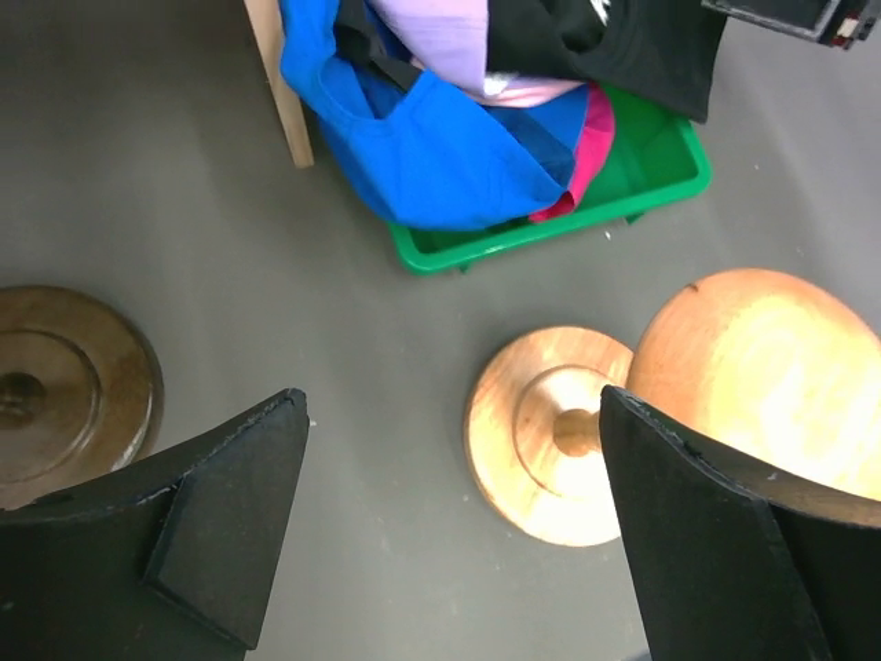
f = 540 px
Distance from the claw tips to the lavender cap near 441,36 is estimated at 10.4 inches.
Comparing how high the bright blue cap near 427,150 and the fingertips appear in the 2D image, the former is higher.
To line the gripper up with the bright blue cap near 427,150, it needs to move 0.5 inches left.
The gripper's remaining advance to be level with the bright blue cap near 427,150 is 7.2 inches.
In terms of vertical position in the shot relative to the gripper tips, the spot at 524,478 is further down.
